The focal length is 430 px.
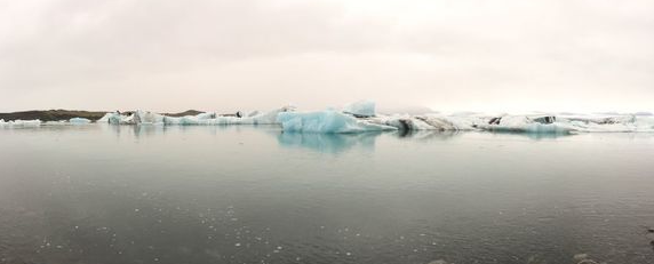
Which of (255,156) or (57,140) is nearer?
(255,156)

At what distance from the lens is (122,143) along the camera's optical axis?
2917 centimetres

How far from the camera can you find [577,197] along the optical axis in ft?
37.1

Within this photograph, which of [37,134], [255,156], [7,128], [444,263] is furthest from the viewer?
[7,128]

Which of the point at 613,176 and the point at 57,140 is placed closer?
the point at 613,176

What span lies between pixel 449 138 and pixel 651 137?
20.2m

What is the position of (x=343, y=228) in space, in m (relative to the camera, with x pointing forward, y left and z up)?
(8.06, -0.30, -1.81)

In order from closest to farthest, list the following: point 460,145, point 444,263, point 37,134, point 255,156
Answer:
point 444,263
point 255,156
point 460,145
point 37,134

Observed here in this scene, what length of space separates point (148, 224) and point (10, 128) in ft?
227

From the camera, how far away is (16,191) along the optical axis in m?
11.3

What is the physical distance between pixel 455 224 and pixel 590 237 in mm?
2253

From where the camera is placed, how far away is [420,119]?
50604 mm

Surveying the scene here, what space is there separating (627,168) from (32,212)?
1999 centimetres

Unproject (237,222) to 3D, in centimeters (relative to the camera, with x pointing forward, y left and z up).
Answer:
(832, 178, -178)

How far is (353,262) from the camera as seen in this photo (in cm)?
638

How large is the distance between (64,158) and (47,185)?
8292 millimetres

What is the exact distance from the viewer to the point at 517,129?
4860 centimetres

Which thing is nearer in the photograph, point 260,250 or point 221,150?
point 260,250

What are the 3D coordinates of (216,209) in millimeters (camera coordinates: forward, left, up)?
(9283, 2441, -1715)

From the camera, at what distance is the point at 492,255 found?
6759mm

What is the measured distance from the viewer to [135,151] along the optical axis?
23.0m

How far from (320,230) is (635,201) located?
8107mm

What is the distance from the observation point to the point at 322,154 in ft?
69.7
